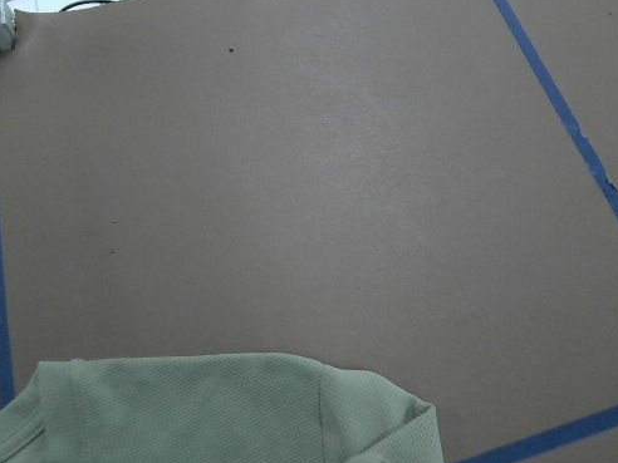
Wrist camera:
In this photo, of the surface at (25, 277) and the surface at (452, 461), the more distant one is the surface at (25, 277).
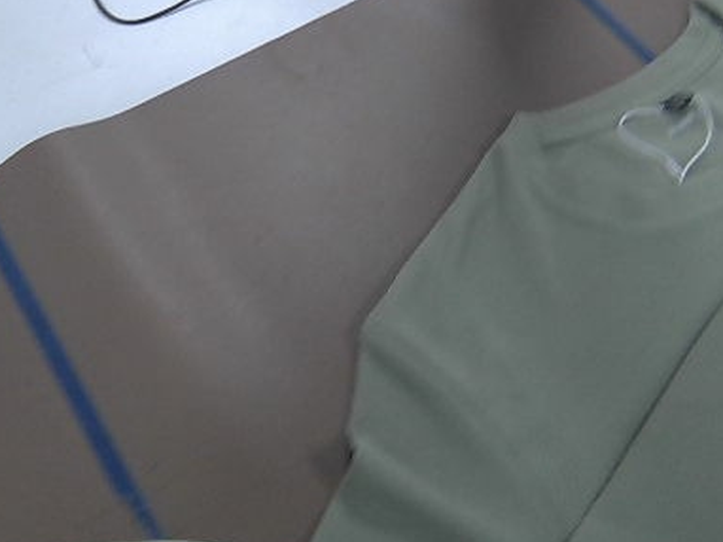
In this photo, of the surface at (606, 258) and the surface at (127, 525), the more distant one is the surface at (606, 258).
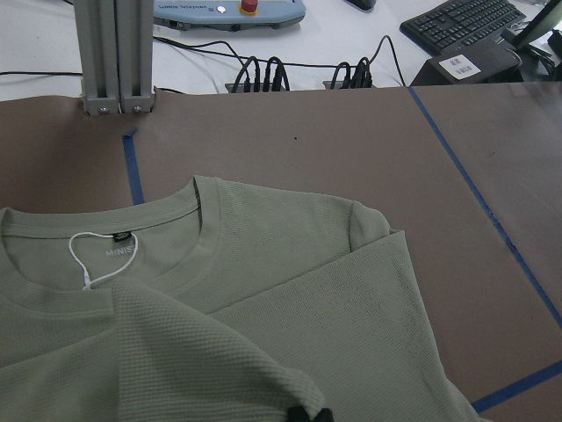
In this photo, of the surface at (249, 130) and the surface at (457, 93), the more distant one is the surface at (457, 93).
